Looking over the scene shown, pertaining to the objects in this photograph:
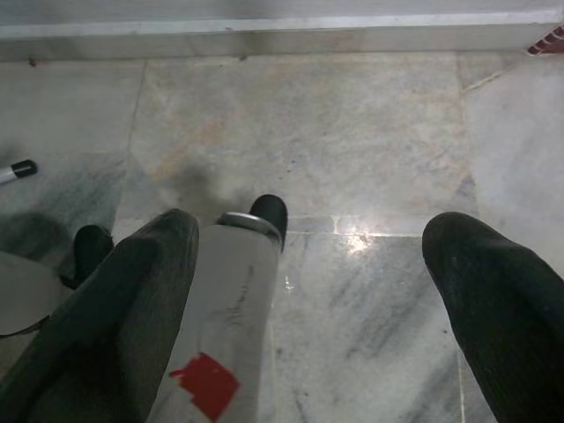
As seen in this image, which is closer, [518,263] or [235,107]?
[518,263]

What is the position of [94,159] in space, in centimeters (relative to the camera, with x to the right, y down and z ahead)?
(-34.2, -9.1, 64.6)

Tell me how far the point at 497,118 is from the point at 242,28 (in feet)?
1.521

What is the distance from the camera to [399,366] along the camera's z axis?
0.613m

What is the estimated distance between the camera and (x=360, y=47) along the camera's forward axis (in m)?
0.610

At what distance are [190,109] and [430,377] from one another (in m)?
0.632

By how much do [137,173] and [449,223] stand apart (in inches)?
24.99

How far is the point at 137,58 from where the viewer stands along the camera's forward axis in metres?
0.640

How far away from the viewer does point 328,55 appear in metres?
0.631

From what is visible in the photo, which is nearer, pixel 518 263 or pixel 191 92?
pixel 518 263

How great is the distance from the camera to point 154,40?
0.583 m

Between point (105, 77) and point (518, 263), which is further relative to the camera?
point (105, 77)

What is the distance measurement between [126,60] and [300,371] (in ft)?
2.096

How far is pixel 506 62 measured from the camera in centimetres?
62.4

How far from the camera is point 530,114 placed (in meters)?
0.620

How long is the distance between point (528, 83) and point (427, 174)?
0.792 feet

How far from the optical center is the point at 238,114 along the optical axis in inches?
25.10

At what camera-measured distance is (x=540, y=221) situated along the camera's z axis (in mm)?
613

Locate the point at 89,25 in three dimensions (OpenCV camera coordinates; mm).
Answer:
(-302, -289, 552)

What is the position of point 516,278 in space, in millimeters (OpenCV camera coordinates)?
(43, 13, 65)

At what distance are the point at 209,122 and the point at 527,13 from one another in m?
0.531
